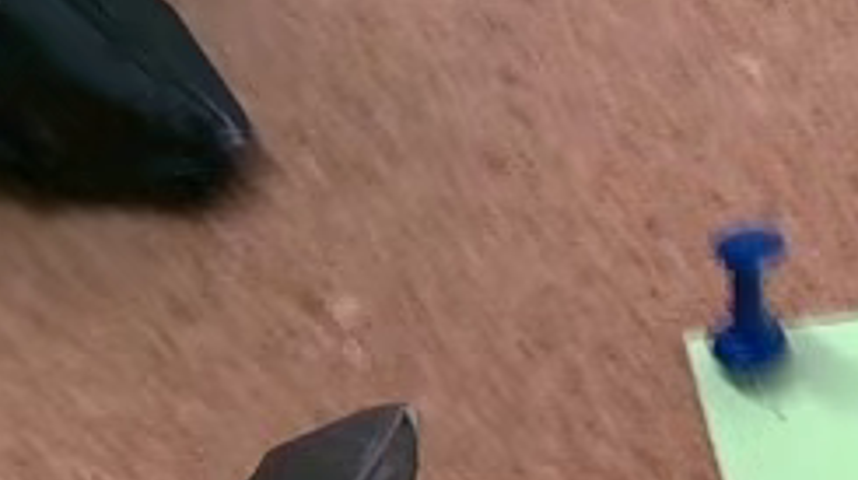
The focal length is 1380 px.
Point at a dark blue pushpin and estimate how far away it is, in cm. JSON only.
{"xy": [744, 341], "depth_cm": 13.2}
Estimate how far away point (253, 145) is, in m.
0.17
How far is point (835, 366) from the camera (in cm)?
13.4
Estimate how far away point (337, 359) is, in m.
0.14
